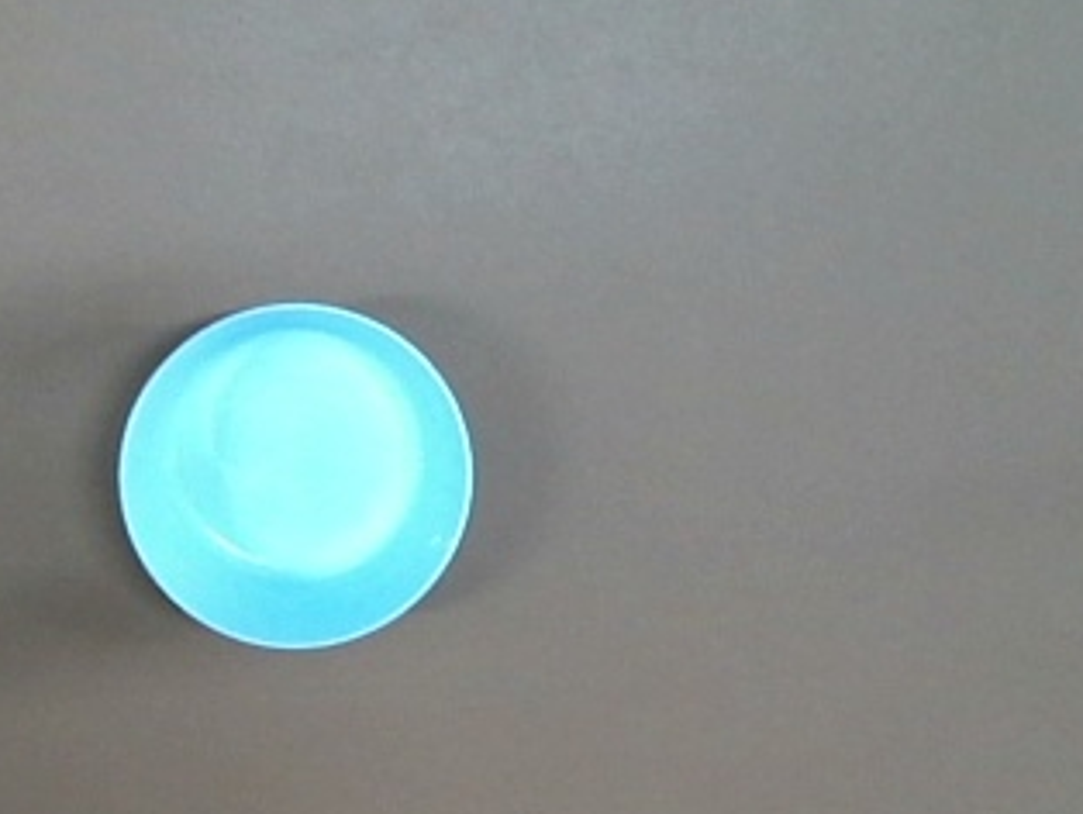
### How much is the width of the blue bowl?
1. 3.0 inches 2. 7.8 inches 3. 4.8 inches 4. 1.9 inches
3

